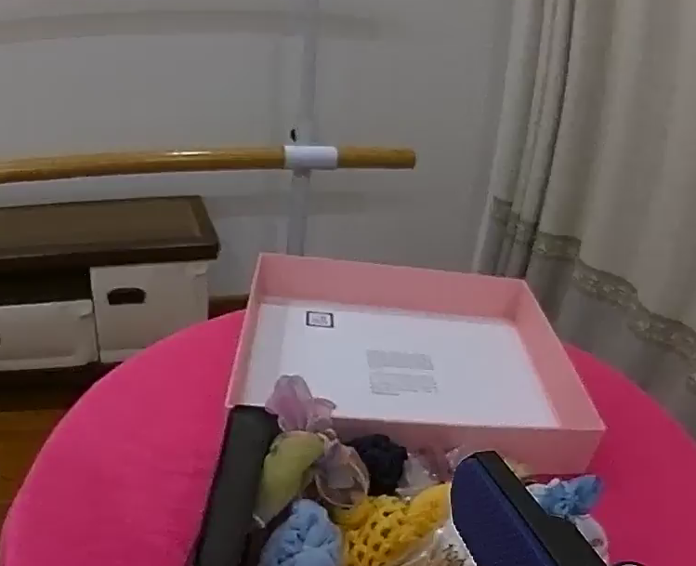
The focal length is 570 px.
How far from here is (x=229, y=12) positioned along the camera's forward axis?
1.694 m

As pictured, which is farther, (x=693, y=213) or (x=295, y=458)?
(x=693, y=213)

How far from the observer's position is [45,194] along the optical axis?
5.708 ft

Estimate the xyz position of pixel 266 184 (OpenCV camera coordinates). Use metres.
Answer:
(-0.282, -0.346, 2.033)

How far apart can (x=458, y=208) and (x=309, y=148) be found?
0.938m

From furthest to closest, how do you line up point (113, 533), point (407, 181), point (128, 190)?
1. point (407, 181)
2. point (128, 190)
3. point (113, 533)

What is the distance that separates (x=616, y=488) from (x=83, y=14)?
1783 millimetres

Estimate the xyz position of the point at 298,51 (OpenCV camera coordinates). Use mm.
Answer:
(-138, -764, 1840)

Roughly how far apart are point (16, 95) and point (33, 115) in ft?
0.297

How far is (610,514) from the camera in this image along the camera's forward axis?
1.591 feet

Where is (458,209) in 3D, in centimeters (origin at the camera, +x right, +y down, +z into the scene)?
(46.5, -29.7, 239.7)

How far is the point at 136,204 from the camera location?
1.804 metres

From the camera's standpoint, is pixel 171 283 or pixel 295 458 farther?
pixel 171 283

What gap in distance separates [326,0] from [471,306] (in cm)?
141.9

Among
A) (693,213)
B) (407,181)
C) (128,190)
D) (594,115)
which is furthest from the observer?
(407,181)

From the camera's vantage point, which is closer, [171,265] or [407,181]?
[171,265]

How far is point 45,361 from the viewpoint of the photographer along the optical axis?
1.647 metres

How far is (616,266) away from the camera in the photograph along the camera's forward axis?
5.168ft

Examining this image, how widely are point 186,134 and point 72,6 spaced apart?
0.567 m

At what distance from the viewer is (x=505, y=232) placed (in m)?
2.023

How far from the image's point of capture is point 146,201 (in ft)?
6.007

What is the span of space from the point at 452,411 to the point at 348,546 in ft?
0.730

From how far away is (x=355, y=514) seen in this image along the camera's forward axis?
422 mm
